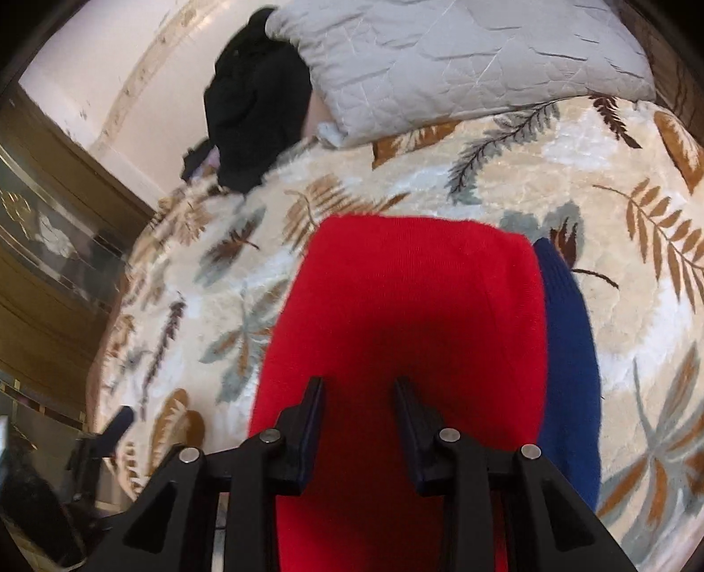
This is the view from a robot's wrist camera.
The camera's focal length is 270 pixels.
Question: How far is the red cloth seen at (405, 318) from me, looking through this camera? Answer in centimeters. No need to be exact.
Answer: 14 centimeters.

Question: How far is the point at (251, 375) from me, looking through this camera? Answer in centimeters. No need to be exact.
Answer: 24 centimeters.

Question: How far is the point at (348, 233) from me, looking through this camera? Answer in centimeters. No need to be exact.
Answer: 21 centimeters.

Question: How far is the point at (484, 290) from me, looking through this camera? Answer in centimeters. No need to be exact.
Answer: 13 centimeters.

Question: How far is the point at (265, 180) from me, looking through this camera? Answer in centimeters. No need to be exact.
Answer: 45 centimeters.

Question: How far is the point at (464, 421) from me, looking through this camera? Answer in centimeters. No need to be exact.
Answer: 10 centimeters.

